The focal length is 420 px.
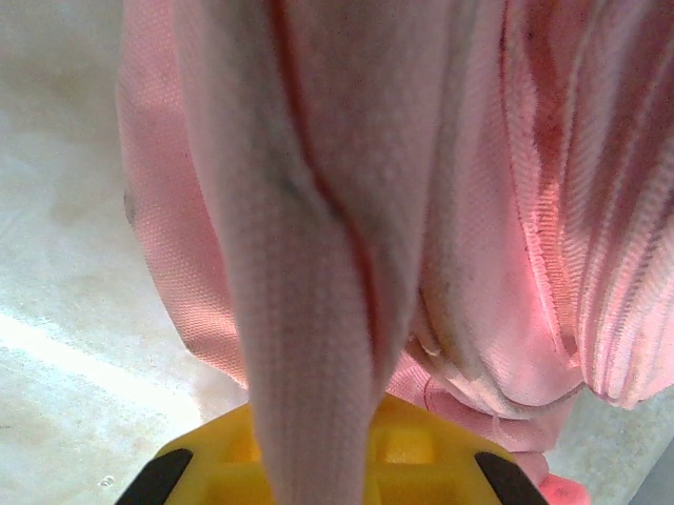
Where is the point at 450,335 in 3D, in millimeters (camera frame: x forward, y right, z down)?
(104, 30, 20)

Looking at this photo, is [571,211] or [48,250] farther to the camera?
[48,250]

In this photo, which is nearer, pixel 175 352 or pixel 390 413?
pixel 390 413

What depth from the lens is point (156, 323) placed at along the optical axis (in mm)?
152

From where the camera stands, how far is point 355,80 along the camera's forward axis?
0.209 ft

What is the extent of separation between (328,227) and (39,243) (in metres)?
0.11

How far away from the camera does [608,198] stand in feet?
0.33

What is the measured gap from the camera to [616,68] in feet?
0.31

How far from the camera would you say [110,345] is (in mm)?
145

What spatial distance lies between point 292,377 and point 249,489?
1.7 centimetres

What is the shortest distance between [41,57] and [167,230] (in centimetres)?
6.2

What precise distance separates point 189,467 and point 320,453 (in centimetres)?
1.9

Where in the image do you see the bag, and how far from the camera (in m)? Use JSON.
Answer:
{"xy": [316, 316], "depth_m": 0.063}

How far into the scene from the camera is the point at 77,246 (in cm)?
13.0

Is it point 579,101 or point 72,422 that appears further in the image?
point 72,422

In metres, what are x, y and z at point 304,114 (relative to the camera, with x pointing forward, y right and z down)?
(0.065, -0.004, -0.022)

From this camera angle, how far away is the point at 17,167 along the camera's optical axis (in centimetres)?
11.6

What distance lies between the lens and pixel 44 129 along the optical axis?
117 mm
